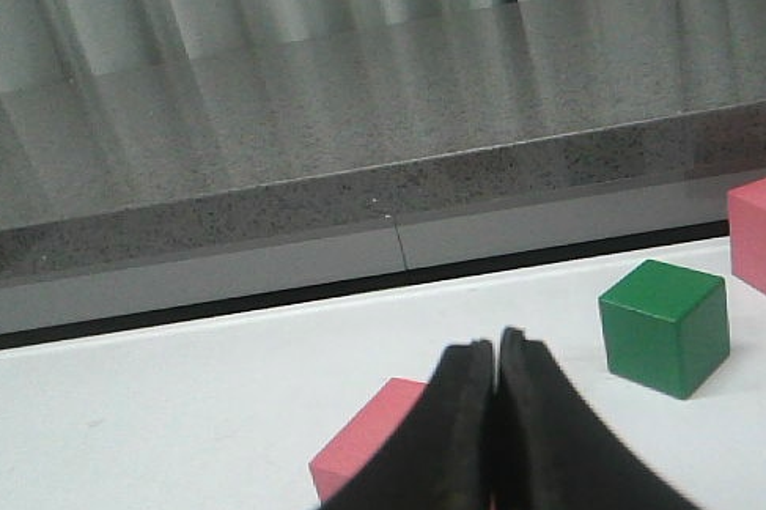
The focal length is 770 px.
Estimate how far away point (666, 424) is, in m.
0.389
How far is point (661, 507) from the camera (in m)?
0.073
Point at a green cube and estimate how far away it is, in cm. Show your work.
Position in the image: (666, 326)
Opposite edges: (599, 312), (729, 344)
Apparent size = √((729 - 599)² + (344 - 312)²) = 134 px
Real size ≈ 7.4 cm
Distance from the camera = focal length · real size / apparent size = 770 · 7.4 / 134 = 42.5 cm
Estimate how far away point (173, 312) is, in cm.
59.6
